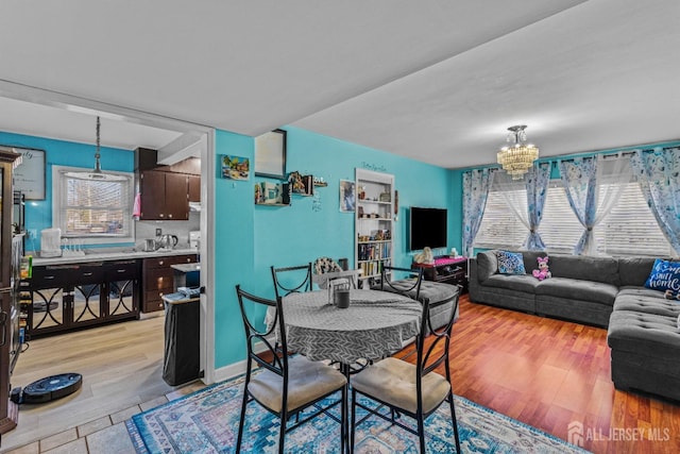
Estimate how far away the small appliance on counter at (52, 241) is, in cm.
392.4
